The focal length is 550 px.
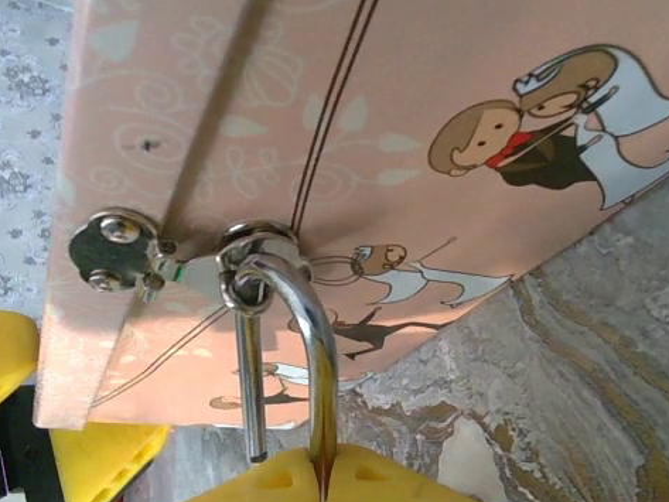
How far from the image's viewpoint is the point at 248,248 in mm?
85

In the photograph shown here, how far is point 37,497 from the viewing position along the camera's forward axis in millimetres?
204

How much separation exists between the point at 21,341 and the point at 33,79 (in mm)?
587

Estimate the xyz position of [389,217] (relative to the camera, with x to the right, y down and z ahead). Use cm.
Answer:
(0.9, -0.5, 8.7)

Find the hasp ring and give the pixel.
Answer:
(246,253)

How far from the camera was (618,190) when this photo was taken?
0.088 meters

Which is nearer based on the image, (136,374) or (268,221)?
(268,221)

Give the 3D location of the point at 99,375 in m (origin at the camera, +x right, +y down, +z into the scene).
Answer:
(-0.054, 0.028, 0.123)

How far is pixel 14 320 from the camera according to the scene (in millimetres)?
136

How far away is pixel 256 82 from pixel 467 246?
0.170 ft

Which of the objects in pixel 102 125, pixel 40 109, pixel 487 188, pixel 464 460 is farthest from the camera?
pixel 40 109

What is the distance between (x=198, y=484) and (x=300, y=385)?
185mm

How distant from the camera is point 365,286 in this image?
0.107 meters

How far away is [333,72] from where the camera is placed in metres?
0.062

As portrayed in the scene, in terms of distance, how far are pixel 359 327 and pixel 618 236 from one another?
0.181ft

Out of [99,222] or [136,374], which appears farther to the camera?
[136,374]

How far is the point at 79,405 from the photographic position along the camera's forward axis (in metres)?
0.137

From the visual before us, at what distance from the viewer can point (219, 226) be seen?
8.3 cm
